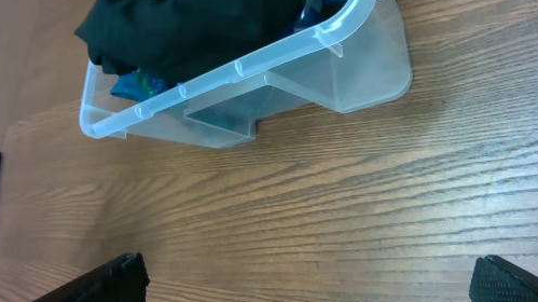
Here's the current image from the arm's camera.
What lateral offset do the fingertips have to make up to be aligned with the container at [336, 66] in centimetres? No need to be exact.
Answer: Right by 2 centimetres
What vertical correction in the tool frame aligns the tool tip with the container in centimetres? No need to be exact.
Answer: Up by 2 centimetres
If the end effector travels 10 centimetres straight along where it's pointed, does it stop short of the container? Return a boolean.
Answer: True
